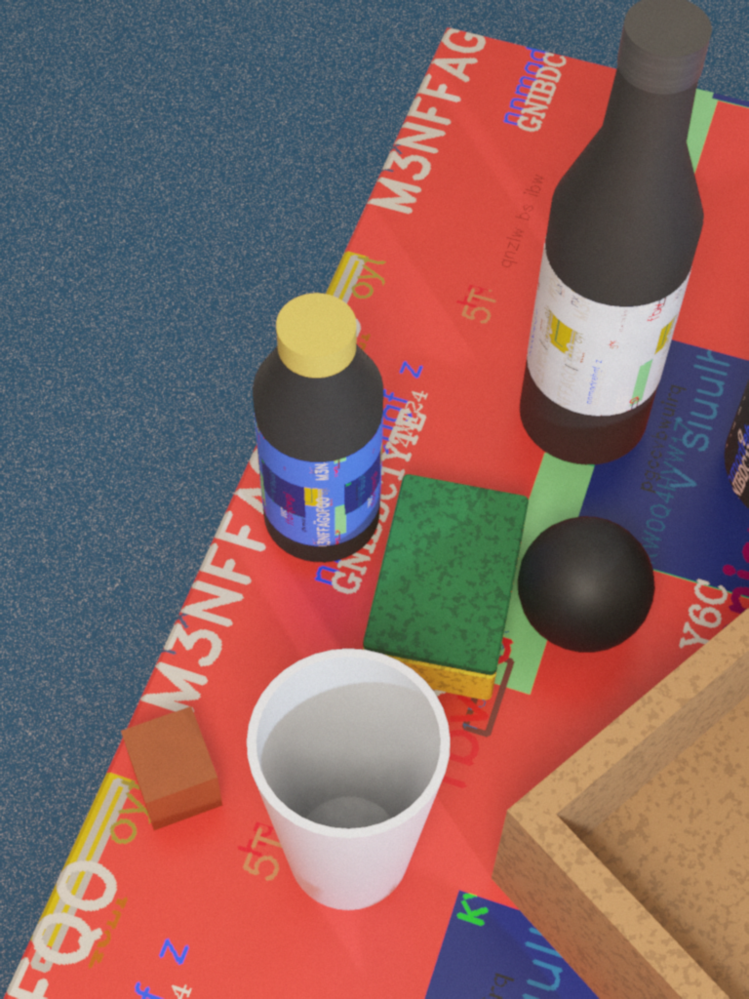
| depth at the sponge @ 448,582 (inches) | 25.9 |
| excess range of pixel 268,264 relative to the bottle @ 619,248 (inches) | 42.5 |
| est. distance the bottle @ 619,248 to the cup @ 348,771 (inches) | 8.9 |
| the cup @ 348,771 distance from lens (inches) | 24.3 |
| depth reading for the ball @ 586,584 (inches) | 24.9 |
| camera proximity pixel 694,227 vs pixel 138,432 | pixel 694,227 |
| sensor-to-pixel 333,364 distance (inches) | 23.3 |
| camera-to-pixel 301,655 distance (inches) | 26.5 |
